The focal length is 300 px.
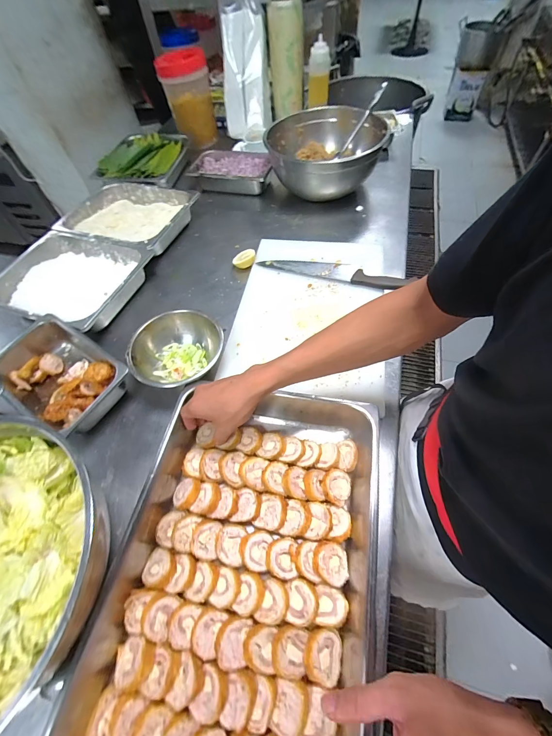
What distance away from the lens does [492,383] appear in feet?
0.792

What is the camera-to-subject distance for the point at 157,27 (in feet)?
4.216

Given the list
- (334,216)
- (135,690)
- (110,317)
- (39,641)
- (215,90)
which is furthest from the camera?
(215,90)

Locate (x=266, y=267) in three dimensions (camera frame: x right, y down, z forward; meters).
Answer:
(-0.024, -0.244, 0.733)

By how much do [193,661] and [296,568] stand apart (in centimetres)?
15.3

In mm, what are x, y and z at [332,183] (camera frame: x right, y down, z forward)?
(153, -495, 810)

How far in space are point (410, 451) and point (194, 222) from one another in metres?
0.846

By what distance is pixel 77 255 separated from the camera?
2.803 ft

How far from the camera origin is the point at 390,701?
24.4 centimetres

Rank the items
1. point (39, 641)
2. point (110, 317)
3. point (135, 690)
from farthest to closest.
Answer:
point (110, 317), point (135, 690), point (39, 641)

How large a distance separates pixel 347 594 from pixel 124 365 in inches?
19.50

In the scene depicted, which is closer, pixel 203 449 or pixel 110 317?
pixel 203 449

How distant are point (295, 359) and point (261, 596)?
30.1 cm

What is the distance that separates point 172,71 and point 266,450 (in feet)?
4.236

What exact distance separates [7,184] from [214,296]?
220.4 centimetres

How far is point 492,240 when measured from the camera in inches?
10.04

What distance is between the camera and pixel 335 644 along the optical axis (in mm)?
363

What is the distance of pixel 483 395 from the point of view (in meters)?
0.252

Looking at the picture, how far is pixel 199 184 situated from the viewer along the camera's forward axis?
3.197 ft

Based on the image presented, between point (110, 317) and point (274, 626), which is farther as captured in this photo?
point (110, 317)

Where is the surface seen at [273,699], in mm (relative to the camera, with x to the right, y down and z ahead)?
(-3, 370, 338)

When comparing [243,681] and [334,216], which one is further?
[334,216]

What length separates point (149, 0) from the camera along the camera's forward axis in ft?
3.917
